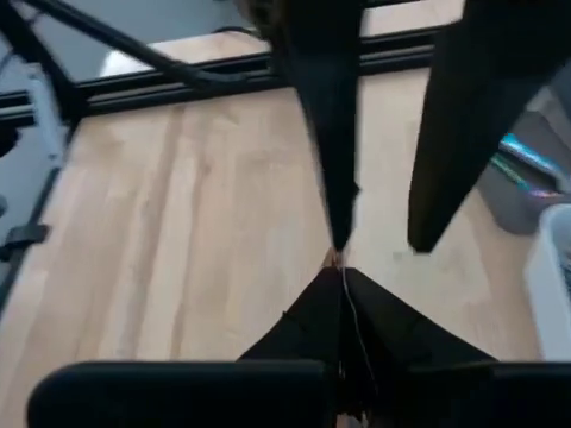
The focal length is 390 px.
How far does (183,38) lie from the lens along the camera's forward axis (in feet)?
2.535

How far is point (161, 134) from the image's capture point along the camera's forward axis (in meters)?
0.603

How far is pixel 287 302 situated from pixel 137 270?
0.629ft

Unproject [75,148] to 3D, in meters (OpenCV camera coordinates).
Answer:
(-0.333, -0.105, 0.621)

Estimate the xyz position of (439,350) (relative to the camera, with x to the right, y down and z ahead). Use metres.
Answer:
(0.025, 0.022, 0.060)

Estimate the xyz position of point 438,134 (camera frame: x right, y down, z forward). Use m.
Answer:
(0.044, -0.023, 0.109)

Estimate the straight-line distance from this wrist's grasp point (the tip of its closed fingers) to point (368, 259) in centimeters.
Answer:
32.5

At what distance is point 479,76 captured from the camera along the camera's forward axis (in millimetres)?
94

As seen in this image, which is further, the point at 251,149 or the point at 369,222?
the point at 251,149

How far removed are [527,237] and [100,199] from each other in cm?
54.3

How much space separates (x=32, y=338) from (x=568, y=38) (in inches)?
21.10

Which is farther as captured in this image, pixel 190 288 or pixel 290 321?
pixel 190 288

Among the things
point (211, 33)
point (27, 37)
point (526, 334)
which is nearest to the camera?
point (526, 334)

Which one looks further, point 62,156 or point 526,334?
point 62,156

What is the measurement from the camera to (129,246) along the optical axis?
49.4cm

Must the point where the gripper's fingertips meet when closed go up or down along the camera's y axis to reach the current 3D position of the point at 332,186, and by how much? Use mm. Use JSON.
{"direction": "up", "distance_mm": 27}

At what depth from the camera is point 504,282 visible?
0.381m

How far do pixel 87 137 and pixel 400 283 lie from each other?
535mm

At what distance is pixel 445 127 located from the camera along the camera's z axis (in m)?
0.105

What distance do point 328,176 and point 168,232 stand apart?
0.425 metres

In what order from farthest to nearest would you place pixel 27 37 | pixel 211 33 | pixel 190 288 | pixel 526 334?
1. pixel 211 33
2. pixel 27 37
3. pixel 190 288
4. pixel 526 334

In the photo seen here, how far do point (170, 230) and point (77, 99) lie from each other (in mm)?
319

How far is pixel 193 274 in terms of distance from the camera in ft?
1.491

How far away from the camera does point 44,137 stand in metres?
0.599

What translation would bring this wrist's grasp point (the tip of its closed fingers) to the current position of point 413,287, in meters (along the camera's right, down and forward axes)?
(0.119, 0.057, 0.288)

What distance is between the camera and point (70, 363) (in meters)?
0.420

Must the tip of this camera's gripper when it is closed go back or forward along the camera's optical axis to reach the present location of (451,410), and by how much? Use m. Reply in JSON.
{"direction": "back", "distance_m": 0.065}
